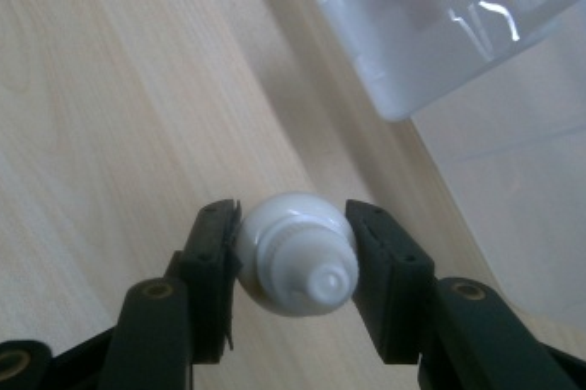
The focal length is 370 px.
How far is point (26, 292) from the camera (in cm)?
15.7
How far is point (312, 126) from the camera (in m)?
0.172
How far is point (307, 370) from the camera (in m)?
0.168
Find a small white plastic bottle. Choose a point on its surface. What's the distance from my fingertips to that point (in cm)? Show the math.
Where the fingertips would meet: pixel (284, 225), depth ≈ 11.2 cm
Small white plastic bottle: pixel (293, 242), depth ≈ 7.8 cm
Ahead = object depth − fingertip depth = 7.8 − 11.2 = -3.4 cm
Right of the fingertips ≈ -0.1 cm
Down from the fingertips ≈ 0.2 cm
Straight-line distance = √(ahead² + right² + down²) = √((-3.4)² + (-0.1)² + 0.2²) = 3.4 cm
